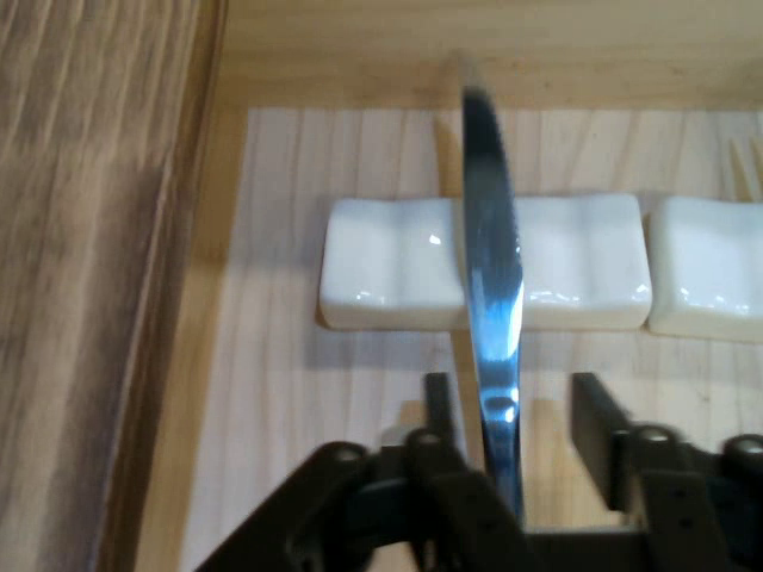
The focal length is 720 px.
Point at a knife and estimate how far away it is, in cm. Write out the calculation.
Pixel: (494, 265)
Opposite edges: (467, 302), (521, 299)
Apparent size = √((521 − 467)² + (302 − 299)²) = 54 px
Actual size ≈ 1.6 cm
Distance = focal length × actual size / apparent size = 720 × 1.6 / 54 = 21.3 cm
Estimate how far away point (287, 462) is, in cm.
23.7
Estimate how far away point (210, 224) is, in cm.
26.8
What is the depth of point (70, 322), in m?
0.142
